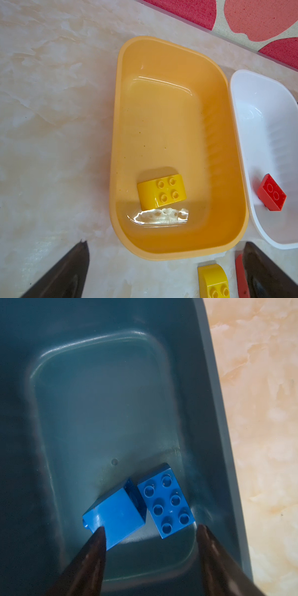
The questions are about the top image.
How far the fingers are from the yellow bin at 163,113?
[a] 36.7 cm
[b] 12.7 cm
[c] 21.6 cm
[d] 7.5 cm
[c]

